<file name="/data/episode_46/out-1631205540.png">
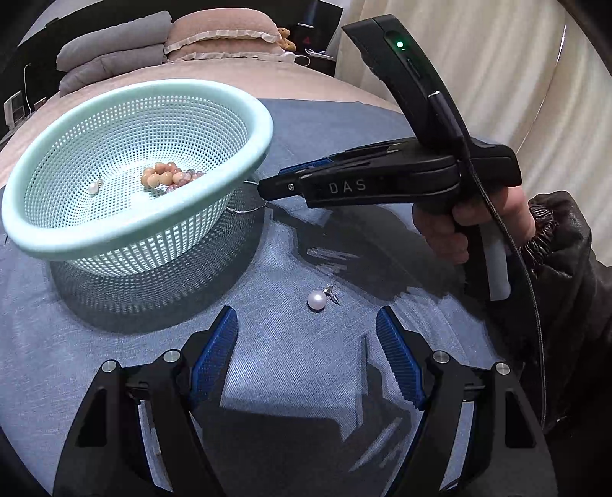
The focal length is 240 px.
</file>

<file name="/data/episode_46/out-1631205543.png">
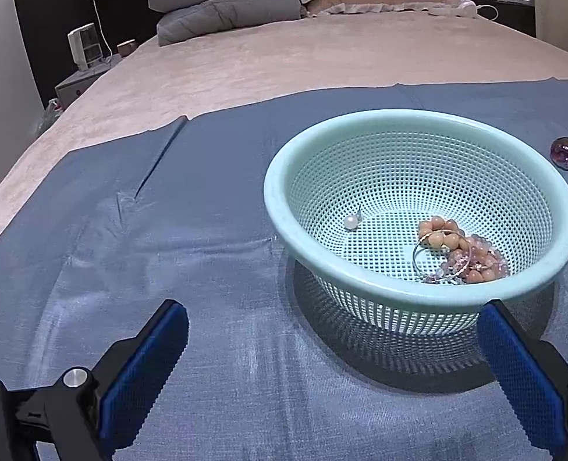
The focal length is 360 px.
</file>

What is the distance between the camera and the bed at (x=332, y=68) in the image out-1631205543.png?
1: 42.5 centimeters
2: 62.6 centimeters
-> 2: 62.6 centimeters
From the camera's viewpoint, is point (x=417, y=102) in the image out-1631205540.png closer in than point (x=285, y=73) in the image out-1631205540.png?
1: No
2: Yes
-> 2: Yes
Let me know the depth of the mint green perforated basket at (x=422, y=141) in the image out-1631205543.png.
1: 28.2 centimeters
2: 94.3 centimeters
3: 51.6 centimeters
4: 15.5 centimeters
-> 1: 28.2 centimeters
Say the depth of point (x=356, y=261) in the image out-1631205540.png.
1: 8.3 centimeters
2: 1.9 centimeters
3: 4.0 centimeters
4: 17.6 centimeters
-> 4: 17.6 centimeters
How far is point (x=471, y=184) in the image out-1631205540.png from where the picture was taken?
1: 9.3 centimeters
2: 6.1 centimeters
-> 1: 9.3 centimeters
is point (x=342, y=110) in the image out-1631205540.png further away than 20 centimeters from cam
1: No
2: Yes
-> 2: Yes
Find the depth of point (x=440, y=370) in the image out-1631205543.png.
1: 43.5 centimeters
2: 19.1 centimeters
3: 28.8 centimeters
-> 2: 19.1 centimeters
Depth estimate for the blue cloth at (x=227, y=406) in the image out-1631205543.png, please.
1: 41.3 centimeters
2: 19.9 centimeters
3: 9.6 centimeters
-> 2: 19.9 centimeters
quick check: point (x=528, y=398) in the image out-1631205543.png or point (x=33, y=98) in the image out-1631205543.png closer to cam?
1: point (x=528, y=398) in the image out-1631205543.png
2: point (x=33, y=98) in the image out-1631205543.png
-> 1: point (x=528, y=398) in the image out-1631205543.png
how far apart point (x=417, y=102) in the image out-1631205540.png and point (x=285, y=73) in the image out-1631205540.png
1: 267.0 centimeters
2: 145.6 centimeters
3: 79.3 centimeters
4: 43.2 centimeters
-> 3: 79.3 centimeters
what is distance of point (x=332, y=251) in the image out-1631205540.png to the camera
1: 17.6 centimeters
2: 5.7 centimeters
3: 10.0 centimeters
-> 1: 17.6 centimeters
